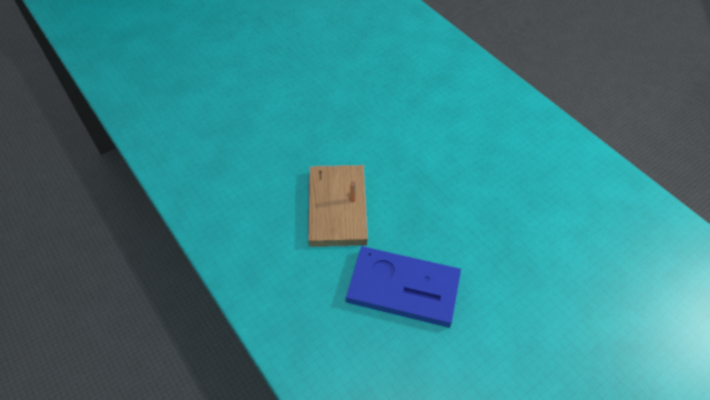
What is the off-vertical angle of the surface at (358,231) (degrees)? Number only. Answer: 90
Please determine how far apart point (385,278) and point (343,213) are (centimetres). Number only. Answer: 13
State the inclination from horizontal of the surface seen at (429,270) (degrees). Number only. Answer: 1
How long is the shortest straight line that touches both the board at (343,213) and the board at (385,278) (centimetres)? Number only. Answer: 1
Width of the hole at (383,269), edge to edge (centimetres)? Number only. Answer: 4
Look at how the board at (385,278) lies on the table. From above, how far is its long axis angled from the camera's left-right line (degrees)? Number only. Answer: 15
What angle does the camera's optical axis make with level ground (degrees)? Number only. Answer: 55
